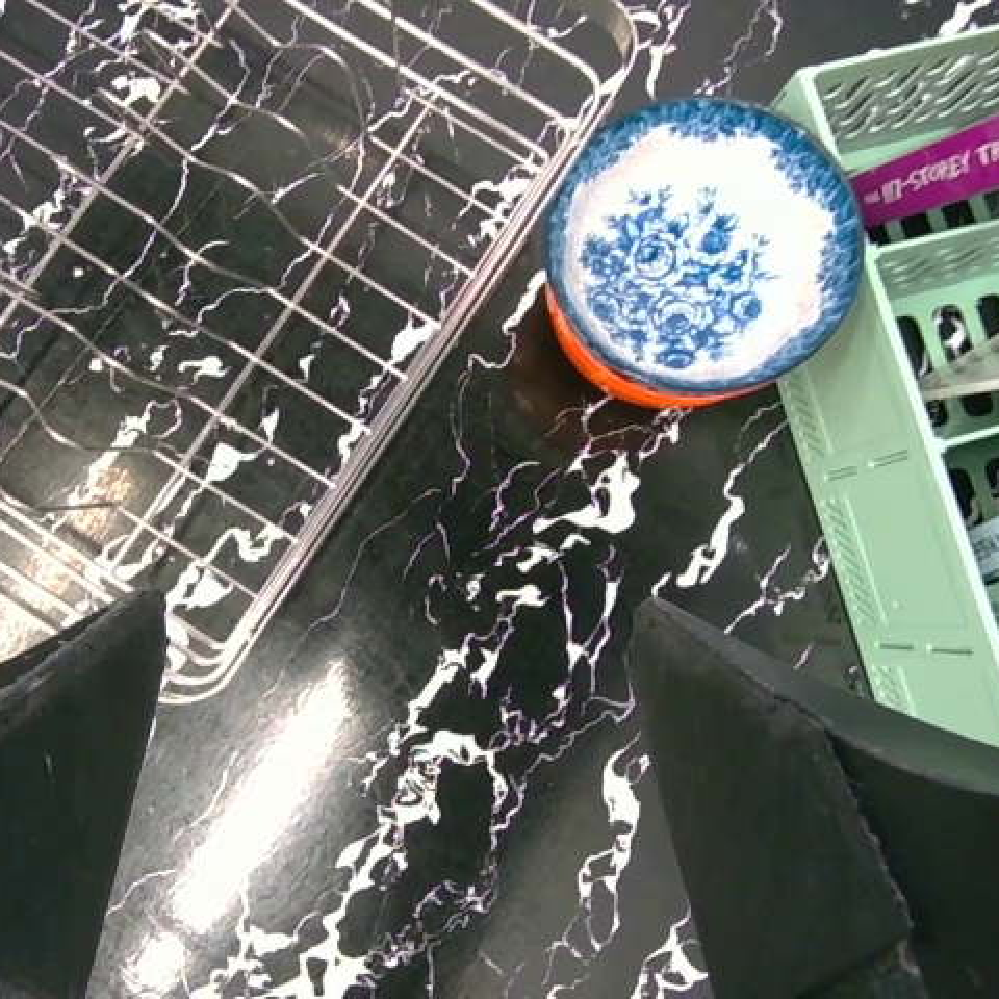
Give me the width of the blue-and-white bowl located at column 700, row 234, please. I need it in centimetres.
Answer: 12
distance the blue-and-white bowl located at column 700, row 234 and the orange-red bowl located at column 625, row 375
I need it in centimetres.
Answer: 8
How far does the camera sit from the blue-and-white bowl located at column 700, row 234 in centimetres?
Answer: 34
